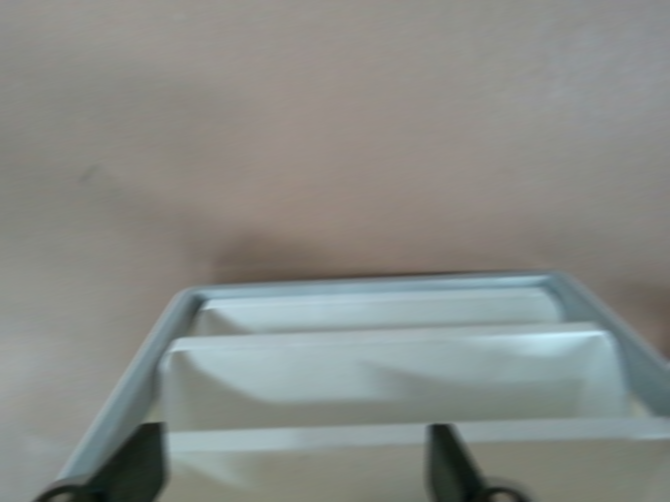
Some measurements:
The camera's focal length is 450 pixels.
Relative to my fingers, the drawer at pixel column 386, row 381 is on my right.
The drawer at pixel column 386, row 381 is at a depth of 27 cm.
